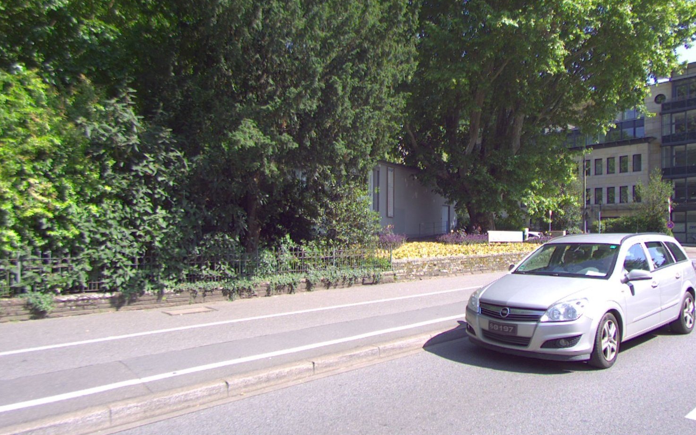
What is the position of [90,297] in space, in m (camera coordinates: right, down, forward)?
(-4.25, 1.27, 7.97)

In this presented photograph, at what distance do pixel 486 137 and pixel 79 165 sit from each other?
30.7 metres

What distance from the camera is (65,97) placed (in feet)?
32.1

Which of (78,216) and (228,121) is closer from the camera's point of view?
(78,216)

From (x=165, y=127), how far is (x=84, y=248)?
3428 mm

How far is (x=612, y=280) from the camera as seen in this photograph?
17.7ft

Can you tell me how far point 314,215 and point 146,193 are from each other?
19.6 ft

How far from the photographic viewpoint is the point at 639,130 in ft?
182

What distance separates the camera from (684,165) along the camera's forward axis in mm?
46249

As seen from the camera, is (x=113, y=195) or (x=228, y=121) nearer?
(x=113, y=195)

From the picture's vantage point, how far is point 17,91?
8288mm

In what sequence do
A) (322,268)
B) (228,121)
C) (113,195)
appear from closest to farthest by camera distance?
(113,195) → (228,121) → (322,268)

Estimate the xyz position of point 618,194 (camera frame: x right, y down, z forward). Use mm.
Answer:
(30599, -2453, 51579)

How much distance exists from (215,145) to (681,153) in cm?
5257

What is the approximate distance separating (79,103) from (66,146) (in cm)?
147

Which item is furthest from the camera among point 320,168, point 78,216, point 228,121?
point 320,168

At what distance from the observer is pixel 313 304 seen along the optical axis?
8.80 metres

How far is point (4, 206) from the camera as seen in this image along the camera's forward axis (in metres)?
7.06

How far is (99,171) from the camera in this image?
28.0ft

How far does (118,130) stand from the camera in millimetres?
9101

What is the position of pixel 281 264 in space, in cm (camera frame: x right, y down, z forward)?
(-157, 108, 1130)

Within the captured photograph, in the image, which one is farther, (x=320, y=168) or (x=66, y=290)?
(x=320, y=168)

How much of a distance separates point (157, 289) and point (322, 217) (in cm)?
629
